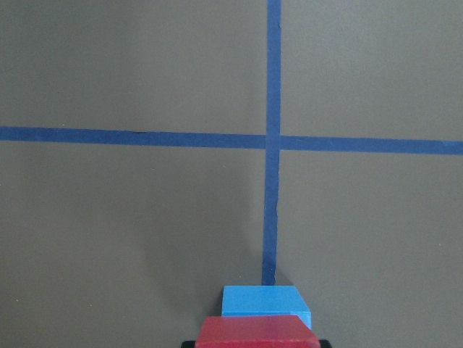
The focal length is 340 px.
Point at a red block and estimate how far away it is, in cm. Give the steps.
Position in the image: (265, 331)
Opposite edges: (200, 331), (312, 331)
Span in pixels = 312 - 200 = 112 px
Real span ≈ 5.0 cm
Depth = focal length × real span / span in pixels = 340 × 5.0 / 112 = 15.2 cm
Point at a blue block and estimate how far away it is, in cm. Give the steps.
Position in the image: (243, 300)
Opposite edges: (223, 296), (308, 308)
Span in pixels = √((308 - 223)² + (308 - 296)²) = 86 px
Real span ≈ 5.5 cm
Depth = focal length × real span / span in pixels = 340 × 5.5 / 86 = 21.7 cm
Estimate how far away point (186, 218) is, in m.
0.236
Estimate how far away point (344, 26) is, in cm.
23.9
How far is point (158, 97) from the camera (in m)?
0.237
